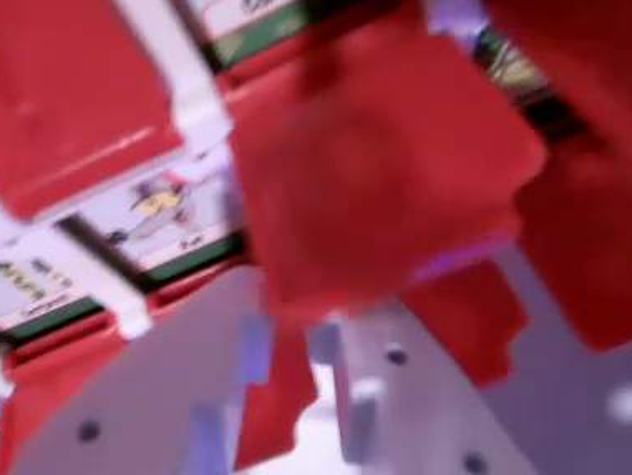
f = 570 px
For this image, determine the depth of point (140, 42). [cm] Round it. Around 6 cm.
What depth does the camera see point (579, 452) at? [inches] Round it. Around 5 in.
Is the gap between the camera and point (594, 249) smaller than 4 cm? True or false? False.
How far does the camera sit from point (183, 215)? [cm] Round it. Around 9 cm.
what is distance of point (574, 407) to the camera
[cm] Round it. Around 13 cm.
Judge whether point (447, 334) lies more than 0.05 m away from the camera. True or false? True.
